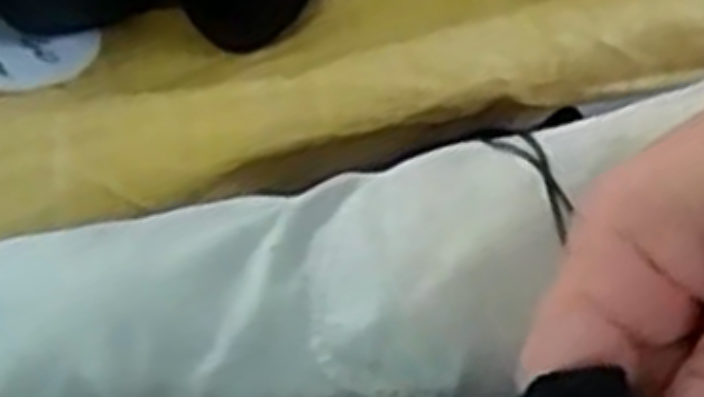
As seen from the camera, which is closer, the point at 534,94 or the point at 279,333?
the point at 279,333

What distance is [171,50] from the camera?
2.878 feet

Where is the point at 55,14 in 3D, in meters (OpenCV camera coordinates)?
(-0.195, -0.121, 0.925)

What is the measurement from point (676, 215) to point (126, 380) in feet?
0.481

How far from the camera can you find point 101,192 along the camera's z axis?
1.983ft

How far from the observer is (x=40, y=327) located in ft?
1.246

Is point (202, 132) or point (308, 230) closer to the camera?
point (308, 230)

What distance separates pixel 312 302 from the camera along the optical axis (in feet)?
1.228

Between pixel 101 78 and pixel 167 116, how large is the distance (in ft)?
0.840

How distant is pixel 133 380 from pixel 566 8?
382 mm

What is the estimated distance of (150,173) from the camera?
0.611 m

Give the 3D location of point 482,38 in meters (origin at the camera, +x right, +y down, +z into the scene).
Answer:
(0.061, -0.074, 0.670)

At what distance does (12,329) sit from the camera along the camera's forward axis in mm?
383

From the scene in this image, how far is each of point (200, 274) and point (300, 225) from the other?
34 mm

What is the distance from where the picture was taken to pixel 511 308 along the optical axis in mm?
368

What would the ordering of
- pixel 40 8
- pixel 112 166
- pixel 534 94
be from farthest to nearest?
pixel 40 8 > pixel 534 94 > pixel 112 166

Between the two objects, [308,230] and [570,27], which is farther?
[570,27]

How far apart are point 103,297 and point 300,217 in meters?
0.062

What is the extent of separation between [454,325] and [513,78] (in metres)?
0.313

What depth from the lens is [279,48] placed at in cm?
83.2

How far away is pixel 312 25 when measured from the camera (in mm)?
836

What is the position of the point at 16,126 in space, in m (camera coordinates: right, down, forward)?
(-0.154, -0.033, 0.642)

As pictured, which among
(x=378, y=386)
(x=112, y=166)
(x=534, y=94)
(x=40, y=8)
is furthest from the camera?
(x=40, y=8)
